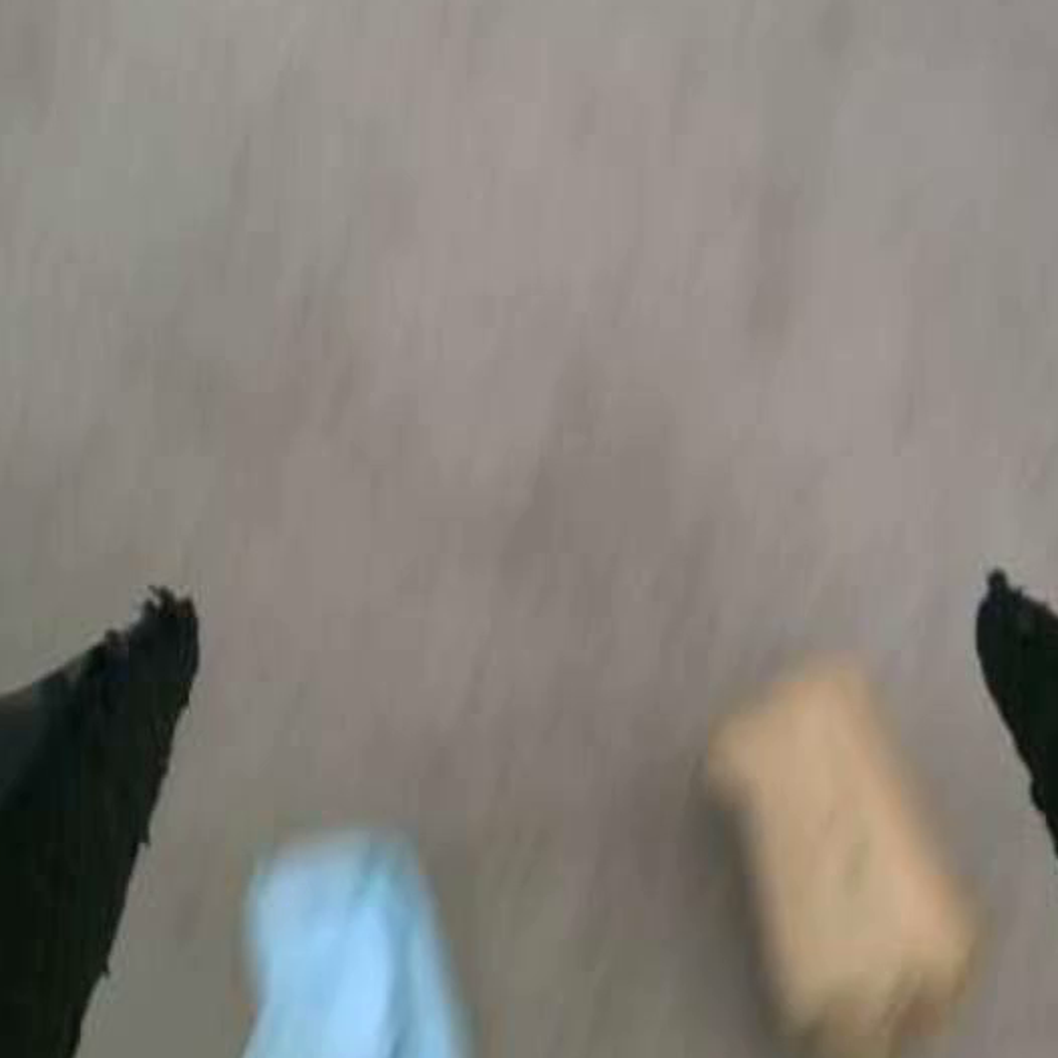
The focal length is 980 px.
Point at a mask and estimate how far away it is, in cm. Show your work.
Pixel: (357, 1016)
Edge pixels: (252, 1025), (468, 1044)
Size in the image = √((468 − 252)² + (1044 − 1025)²) = 217 px
Actual size ≈ 10.8 cm
Depth = focal length × actual size ÷ size in the image = 980 × 10.8 ÷ 217 = 48.8 cm
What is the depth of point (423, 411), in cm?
66.6
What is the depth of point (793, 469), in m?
0.704
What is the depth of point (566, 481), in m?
0.665
